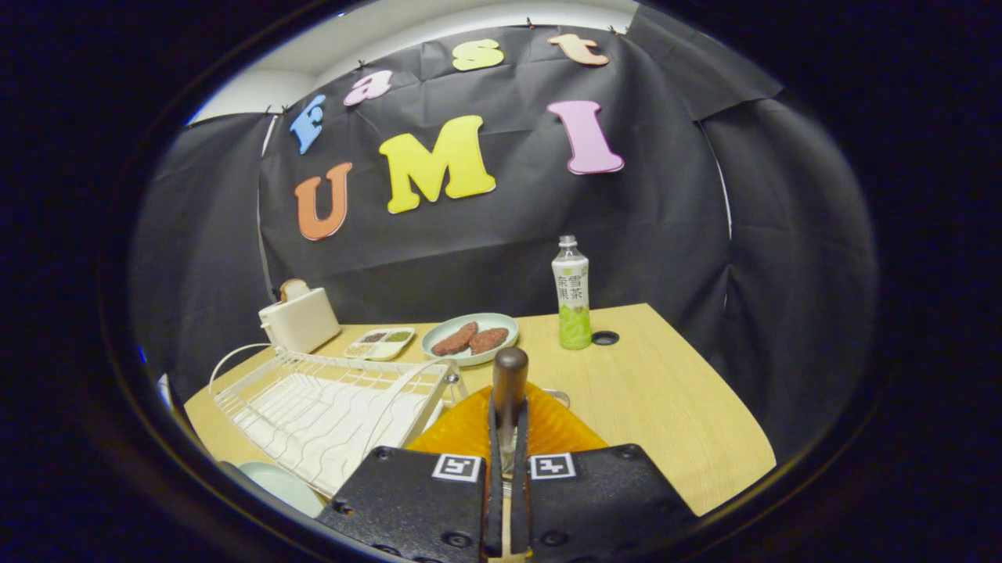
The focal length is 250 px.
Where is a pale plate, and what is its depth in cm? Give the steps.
Pixel: (488, 319)
Edges: (423, 350), (518, 329)
Size in the image = √((518 − 423)² + (350 − 329)²) = 97 px
Physical size ≈ 19.9 cm
Distance from the camera = focal length × physical size ÷ size in the image = 250 × 19.9 ÷ 97 = 51.3 cm
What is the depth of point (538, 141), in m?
0.588
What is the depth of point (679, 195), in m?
0.555
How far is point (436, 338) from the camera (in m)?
0.518
